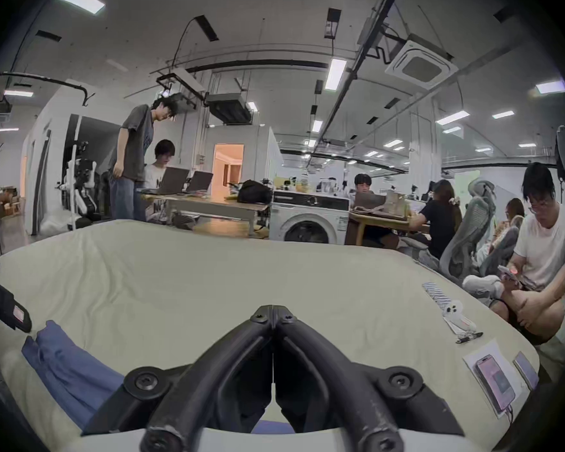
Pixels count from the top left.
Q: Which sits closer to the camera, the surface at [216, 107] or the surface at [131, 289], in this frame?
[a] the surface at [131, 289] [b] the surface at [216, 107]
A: [a]
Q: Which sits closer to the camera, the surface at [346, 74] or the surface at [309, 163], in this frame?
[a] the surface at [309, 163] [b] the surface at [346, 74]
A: [b]
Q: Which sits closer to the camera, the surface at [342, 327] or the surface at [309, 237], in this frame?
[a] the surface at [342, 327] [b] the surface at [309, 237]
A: [a]
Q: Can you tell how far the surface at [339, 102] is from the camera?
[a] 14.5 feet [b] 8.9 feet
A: [a]
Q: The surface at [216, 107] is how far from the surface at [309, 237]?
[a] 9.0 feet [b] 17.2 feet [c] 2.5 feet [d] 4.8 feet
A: [b]
